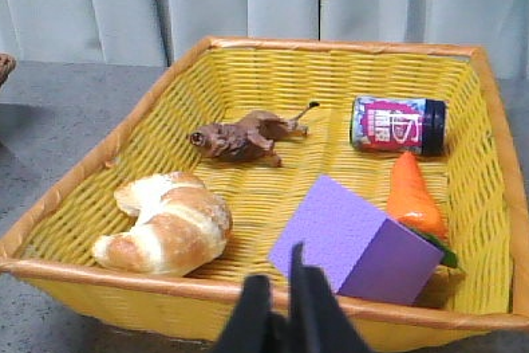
[request] To grasp the purple-labelled can at pixel (x=386, y=124), what opening width is needed? Report lengths in millimeters. Number only.
[reply] 43
[request] longest dimension the purple-labelled can at pixel (x=386, y=124)
Report lengths in millimeters. Number only.
[reply] 76
[request] What's the spatial distance between the carrot at pixel (x=413, y=207) and the croissant at pixel (x=180, y=231)? Report lengths in millimeters. Number only.
[reply] 153
[request] From the camera, how far is the yellow basket at pixel (x=228, y=77)? Report lengths in millimeters. Number only.
[reply] 669
[request] Compute the depth of the carrot at pixel (x=413, y=207) in camera coordinates. Report lengths in millimeters. Number only.
[reply] 434
